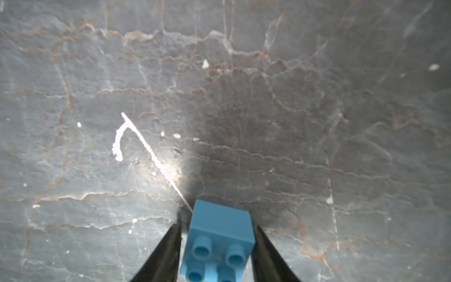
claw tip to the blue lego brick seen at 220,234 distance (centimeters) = 2.0
